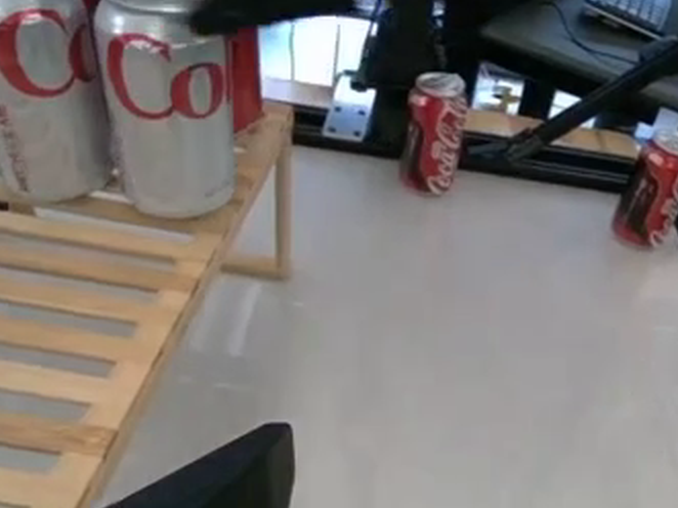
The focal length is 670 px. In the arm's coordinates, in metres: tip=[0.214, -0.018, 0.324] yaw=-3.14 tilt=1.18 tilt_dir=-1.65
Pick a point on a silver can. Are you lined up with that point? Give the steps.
Silver can: at (162, 64)
Where the gripper would land if lowered vertically: below the picture
Offset right in the picture ≈ -0.137 m
Offset up in the picture ≈ 0.258 m
Picture right, in the arm's axes = (cos(yaw), sin(yaw)) = (cos(-3.14), sin(-3.14)) = (-1.000, -0.002)
Picture up, in the arm's axes = (-sin(yaw), cos(yaw)) = (0.002, -1.000)
Move = offset right · picture right + offset up · picture up = -0.137 · (-1.000, -0.002) + 0.258 · (0.002, -1.000) = (0.138, -0.258) m
New position = tip + move = (0.214, -0.018) + (0.138, -0.258) = (0.352, -0.276) m
Distance to move = √(0.138² + (-0.258)²) = 0.293 m
Lined up (within 0.02 m)? 0.293 ≥ 0.02, so no
